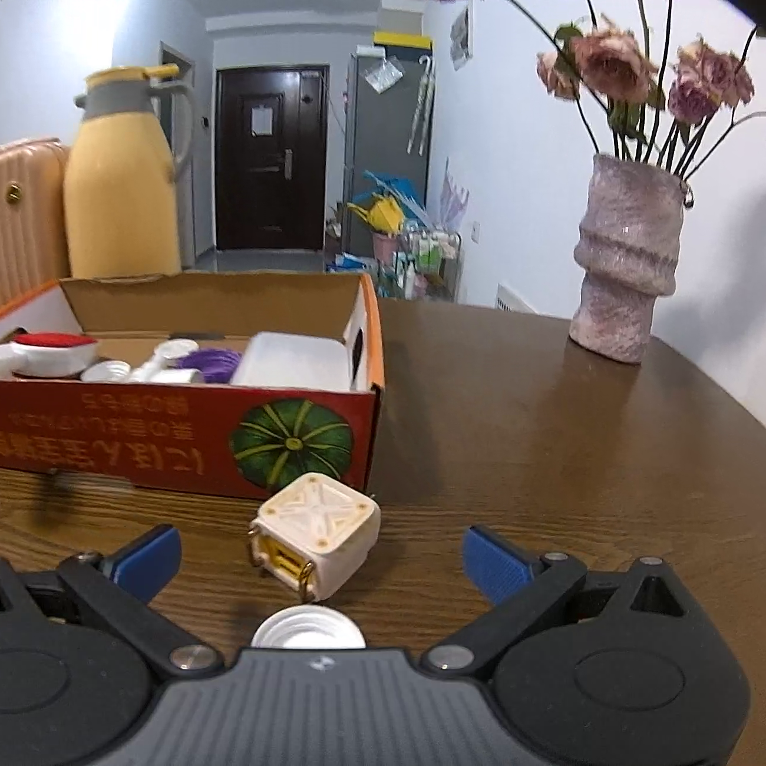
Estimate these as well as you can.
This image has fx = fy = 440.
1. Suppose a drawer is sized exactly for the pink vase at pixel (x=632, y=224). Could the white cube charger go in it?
yes
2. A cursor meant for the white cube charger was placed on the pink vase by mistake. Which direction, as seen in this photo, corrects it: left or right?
left
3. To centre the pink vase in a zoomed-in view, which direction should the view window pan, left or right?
right
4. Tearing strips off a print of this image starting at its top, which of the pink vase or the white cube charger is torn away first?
the pink vase
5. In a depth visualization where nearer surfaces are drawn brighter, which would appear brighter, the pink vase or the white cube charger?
the white cube charger
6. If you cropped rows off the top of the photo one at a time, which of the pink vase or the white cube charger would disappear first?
the pink vase
